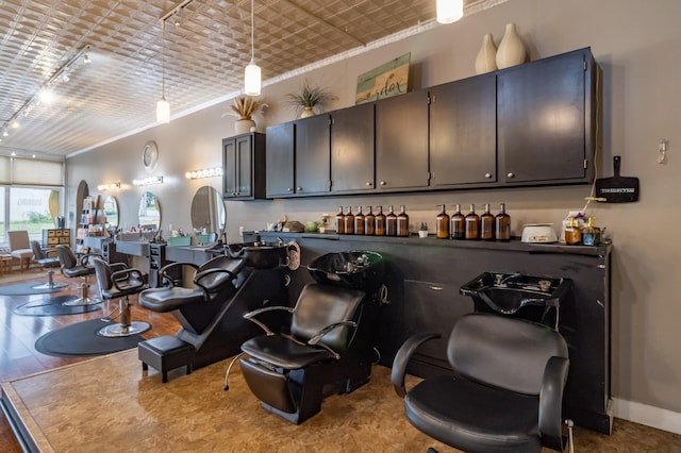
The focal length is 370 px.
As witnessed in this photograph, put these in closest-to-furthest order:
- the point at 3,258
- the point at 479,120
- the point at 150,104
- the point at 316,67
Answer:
the point at 479,120 < the point at 316,67 < the point at 150,104 < the point at 3,258

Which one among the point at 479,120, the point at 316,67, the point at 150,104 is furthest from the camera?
the point at 150,104

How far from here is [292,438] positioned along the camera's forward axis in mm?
2248

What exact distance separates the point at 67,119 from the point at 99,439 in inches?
260

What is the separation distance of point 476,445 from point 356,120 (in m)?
2.76

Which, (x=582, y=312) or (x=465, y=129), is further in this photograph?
(x=465, y=129)

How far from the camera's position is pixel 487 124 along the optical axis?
2707 mm

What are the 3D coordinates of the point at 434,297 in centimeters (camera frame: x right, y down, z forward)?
(74, 56, 293)

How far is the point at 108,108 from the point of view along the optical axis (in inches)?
241

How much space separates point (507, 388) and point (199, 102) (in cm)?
556

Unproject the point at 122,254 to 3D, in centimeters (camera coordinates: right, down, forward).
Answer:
(-438, 57, 749)

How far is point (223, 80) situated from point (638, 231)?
4633 mm

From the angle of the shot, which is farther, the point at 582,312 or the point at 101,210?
the point at 101,210

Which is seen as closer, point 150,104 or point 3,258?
point 150,104

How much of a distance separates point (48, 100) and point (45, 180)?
5481mm

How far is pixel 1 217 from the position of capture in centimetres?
928

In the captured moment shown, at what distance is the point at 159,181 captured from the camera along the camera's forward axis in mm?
6820

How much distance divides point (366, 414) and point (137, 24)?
390cm

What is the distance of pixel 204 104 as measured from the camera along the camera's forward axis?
18.8 feet

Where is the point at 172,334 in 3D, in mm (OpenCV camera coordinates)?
(-1890, 1218, 4195)

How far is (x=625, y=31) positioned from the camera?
2.45m

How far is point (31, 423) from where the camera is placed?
2363 millimetres

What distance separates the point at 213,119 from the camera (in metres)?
5.61
